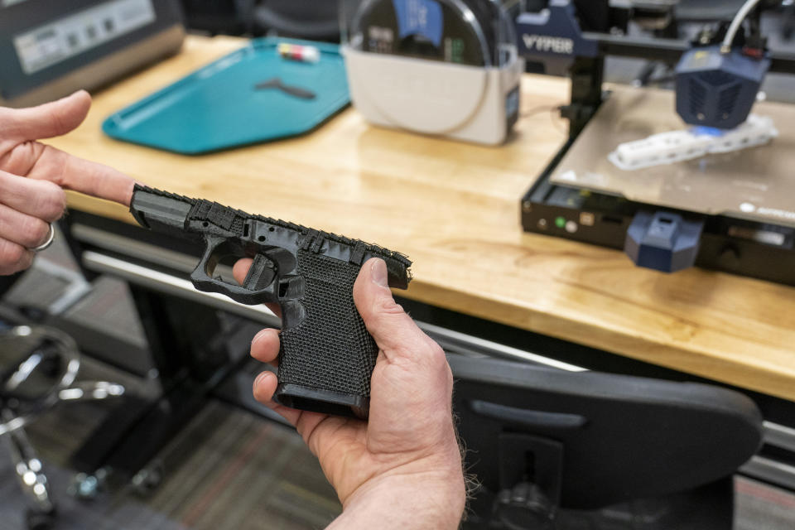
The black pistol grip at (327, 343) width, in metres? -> It measures about 0.063 m.
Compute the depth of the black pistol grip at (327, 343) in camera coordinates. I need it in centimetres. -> About 69.4 cm.
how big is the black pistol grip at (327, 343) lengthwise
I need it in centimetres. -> Approximately 10.5 cm.
